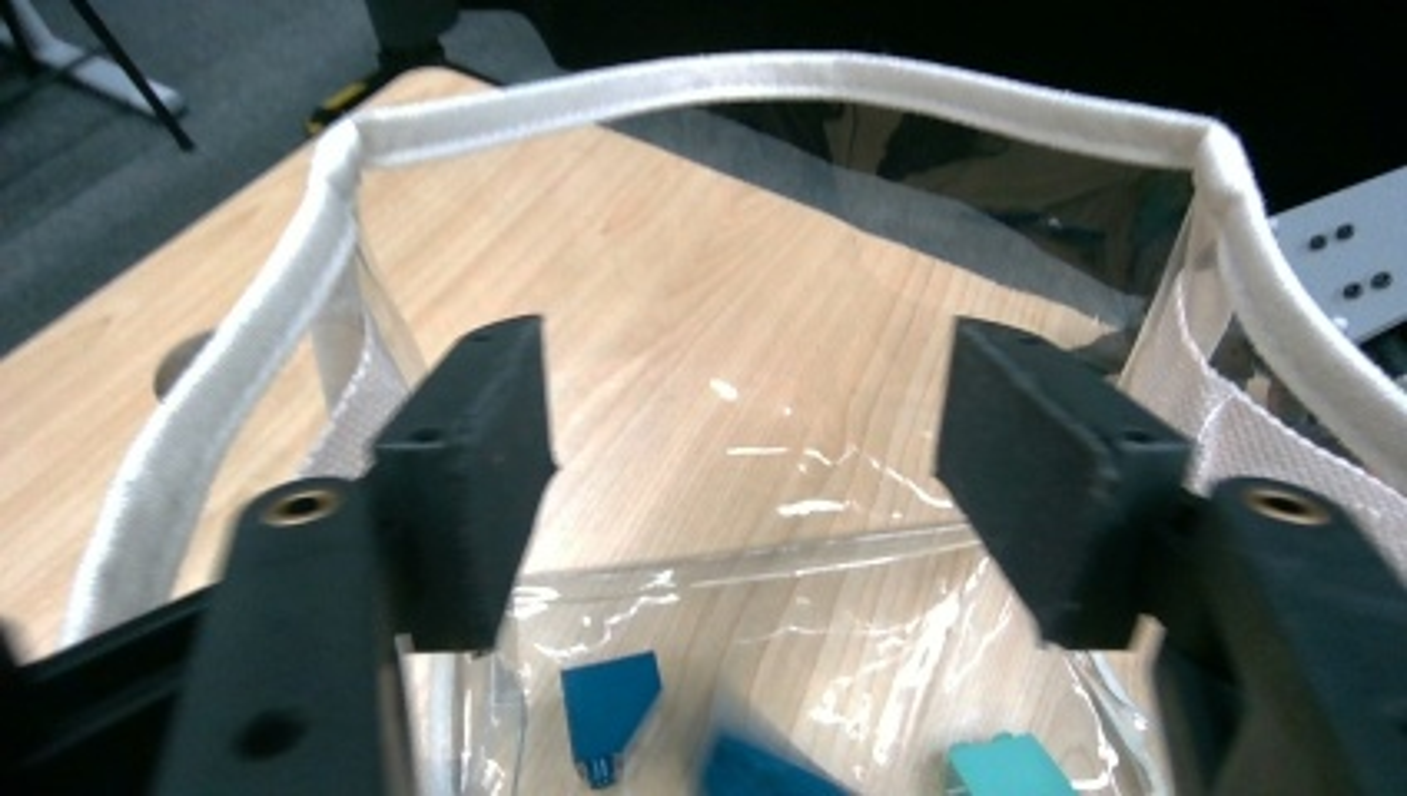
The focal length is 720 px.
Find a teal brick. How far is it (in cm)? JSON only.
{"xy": [1010, 764], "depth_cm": 23.6}
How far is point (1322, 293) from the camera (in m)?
0.224
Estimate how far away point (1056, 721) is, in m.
0.264
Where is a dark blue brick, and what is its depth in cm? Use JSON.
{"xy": [612, 704], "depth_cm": 22.9}
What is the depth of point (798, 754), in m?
0.253
